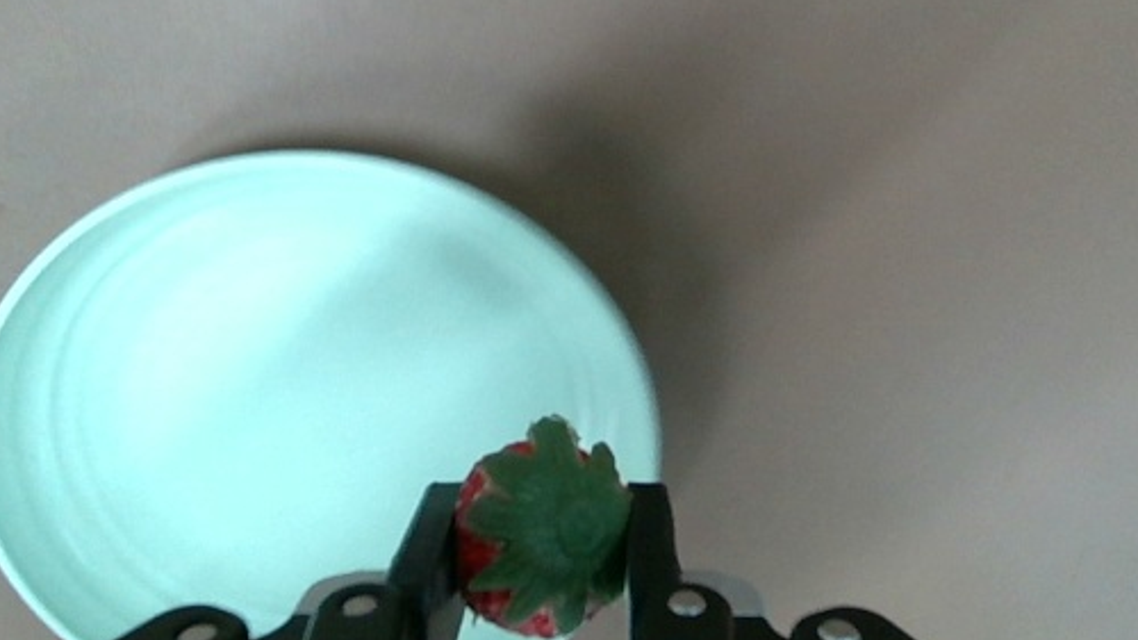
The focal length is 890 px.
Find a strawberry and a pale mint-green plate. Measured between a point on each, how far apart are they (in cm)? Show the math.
Strawberry: pixel (542, 504), depth ~ 13.9 cm
Pale mint-green plate: pixel (231, 379), depth ~ 26.9 cm
Difference across the image ~ 10.4 cm
Depth difference = 26.9 - 13.9 = 13.0 cm
Total distance = sqrt(difference across the image**2 + depth difference**2) = sqrt(10.4**2 + 13.0**2) = 16.6 cm
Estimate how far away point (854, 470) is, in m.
0.313
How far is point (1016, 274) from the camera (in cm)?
29.6
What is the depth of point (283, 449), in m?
0.278
